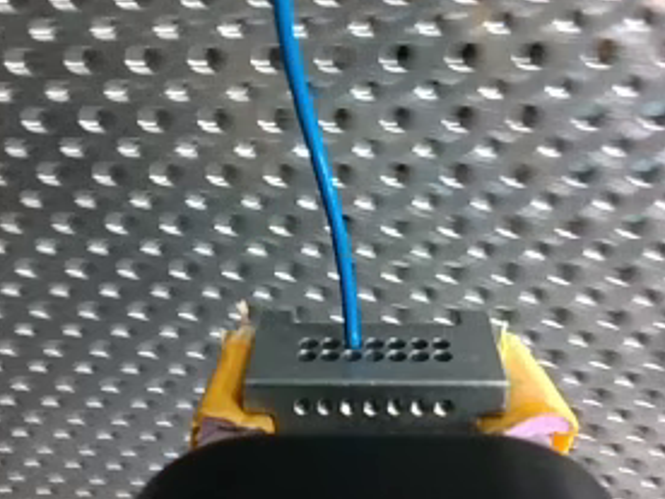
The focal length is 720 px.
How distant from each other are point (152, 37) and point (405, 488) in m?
0.187

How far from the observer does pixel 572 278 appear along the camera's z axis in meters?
0.259

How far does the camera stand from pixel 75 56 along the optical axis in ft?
0.765

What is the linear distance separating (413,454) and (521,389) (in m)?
0.041

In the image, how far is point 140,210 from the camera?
26.3 cm

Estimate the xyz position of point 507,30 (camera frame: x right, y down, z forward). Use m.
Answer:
(0.052, -0.065, 0.214)

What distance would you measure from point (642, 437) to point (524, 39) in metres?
0.179

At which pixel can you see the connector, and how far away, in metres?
(374, 367), 0.113 metres

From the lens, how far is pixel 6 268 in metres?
0.284

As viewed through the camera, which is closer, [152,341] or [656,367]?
[656,367]

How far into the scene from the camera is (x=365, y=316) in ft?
0.914

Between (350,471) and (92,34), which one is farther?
(92,34)

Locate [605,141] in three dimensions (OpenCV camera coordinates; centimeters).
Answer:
(8.7, -3.5, 22.8)

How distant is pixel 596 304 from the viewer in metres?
0.263

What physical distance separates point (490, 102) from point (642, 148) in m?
0.051

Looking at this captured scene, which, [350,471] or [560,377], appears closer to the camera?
[350,471]

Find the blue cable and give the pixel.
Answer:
(316, 126)

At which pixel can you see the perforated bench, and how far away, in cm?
(632, 186), 23.6 cm

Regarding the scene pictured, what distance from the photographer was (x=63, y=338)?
301 mm

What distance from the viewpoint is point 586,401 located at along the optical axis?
11.39 inches
